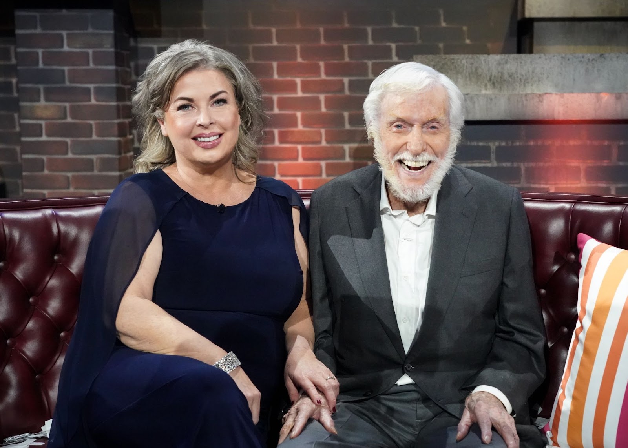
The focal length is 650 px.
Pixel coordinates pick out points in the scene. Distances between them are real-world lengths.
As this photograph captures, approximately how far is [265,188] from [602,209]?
100 cm

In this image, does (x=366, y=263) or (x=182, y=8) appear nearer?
(x=366, y=263)

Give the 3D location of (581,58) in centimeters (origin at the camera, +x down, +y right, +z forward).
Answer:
(-79, 127, 311)

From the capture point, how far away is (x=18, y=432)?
191 cm

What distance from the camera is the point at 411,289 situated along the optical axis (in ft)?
5.87

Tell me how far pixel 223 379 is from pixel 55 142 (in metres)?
2.41

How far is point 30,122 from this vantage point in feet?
11.2

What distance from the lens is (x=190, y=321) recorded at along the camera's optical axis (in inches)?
69.3

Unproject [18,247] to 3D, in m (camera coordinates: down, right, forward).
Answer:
(0.07, -0.89, 1.96)

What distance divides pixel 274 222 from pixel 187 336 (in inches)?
17.4

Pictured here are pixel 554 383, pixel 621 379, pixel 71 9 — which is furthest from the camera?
pixel 71 9

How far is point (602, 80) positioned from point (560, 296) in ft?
5.34

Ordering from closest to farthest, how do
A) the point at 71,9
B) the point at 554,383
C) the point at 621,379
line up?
the point at 621,379 < the point at 554,383 < the point at 71,9

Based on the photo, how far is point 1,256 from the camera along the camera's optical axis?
6.45ft

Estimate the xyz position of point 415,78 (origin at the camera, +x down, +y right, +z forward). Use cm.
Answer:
(-40, 28, 178)

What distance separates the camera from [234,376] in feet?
5.40

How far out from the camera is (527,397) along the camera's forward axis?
1.70 m

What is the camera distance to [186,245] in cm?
177

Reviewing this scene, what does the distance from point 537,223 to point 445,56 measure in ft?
4.74

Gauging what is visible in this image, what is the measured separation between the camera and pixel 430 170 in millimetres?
1830

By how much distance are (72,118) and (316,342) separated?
217 centimetres

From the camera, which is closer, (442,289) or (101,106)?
(442,289)

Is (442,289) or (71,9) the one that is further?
(71,9)
